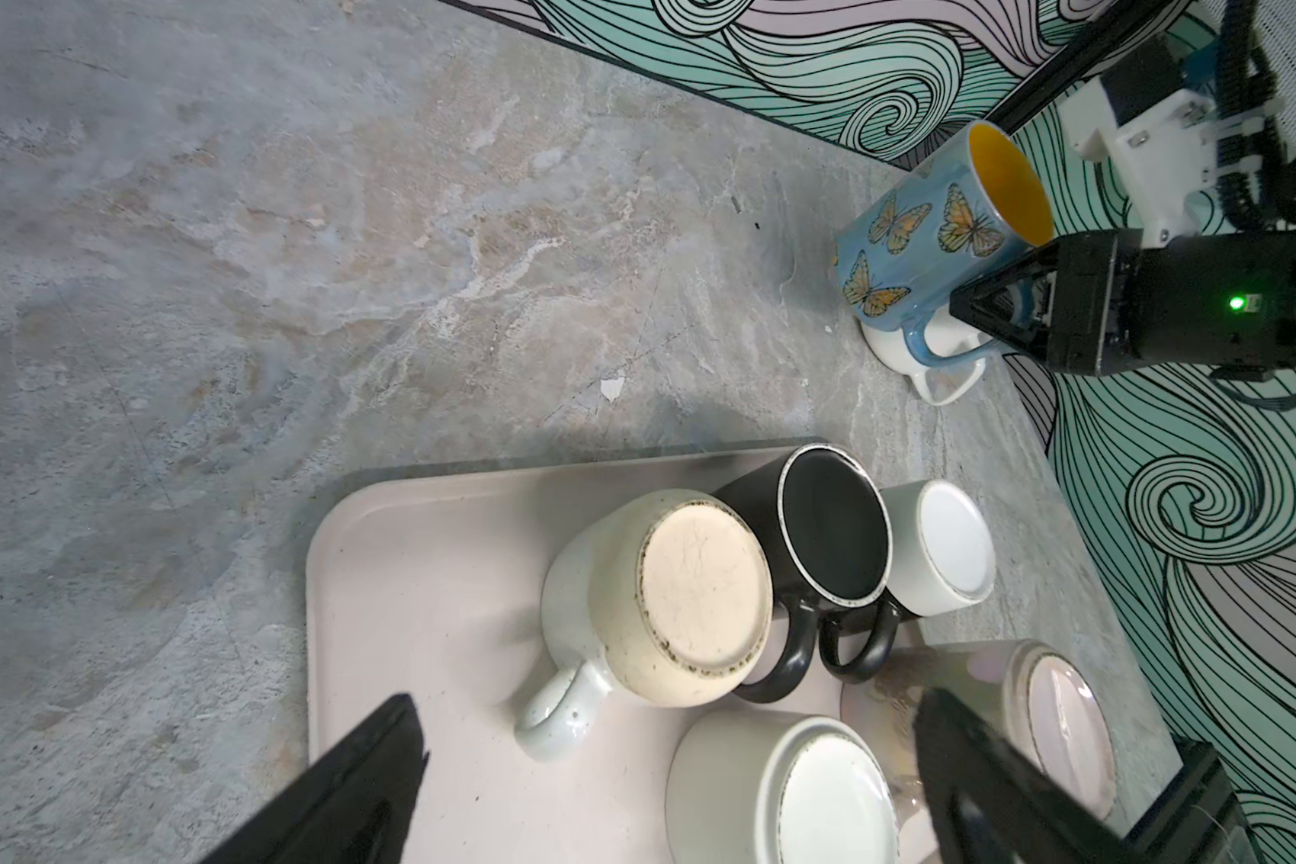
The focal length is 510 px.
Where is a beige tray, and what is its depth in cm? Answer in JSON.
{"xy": [430, 554], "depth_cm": 25.5}
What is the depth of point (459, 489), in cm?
27.0
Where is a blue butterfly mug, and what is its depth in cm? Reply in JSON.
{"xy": [963, 213], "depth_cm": 31.1}
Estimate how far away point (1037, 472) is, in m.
0.592
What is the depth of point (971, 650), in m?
0.297
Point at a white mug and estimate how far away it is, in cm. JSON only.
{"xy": [776, 782], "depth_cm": 21.7}
